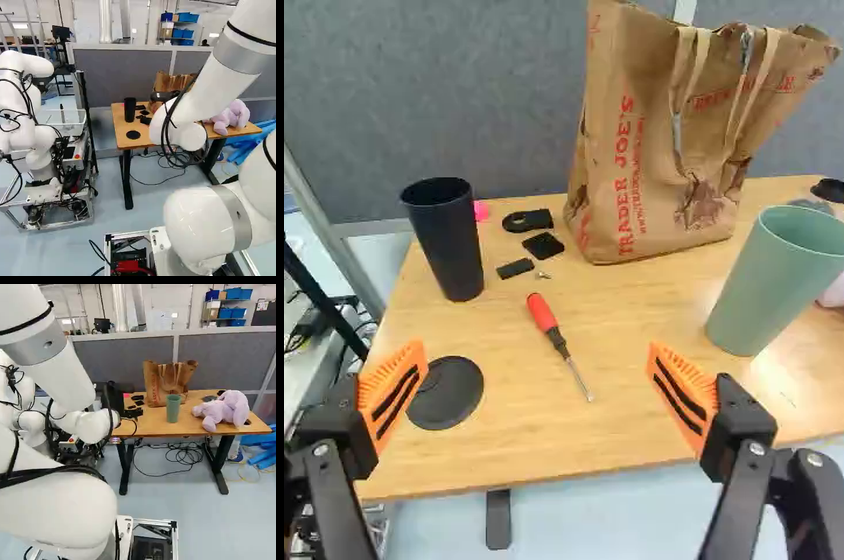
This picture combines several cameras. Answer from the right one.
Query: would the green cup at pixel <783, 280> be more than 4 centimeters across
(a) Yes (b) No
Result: (a)
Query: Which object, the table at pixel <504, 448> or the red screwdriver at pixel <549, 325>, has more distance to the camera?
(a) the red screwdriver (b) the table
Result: (a)
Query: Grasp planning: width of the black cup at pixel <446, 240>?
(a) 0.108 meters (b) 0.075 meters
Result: (b)
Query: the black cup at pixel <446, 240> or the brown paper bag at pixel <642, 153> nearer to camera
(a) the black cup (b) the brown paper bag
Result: (a)
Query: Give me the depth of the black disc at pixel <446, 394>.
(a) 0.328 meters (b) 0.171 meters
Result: (a)
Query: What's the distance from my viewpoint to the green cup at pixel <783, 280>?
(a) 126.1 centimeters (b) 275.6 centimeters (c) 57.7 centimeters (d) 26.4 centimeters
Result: (d)
